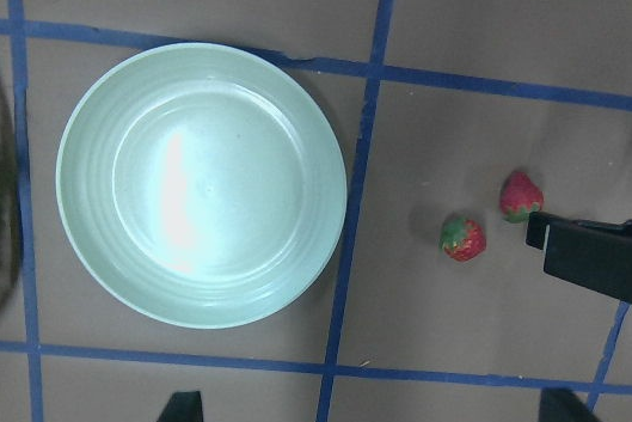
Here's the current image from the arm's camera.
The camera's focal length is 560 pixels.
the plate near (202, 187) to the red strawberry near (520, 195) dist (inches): 9.0
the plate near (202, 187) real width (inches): 7.7
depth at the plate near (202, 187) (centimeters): 40.1
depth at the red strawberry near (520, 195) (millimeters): 402
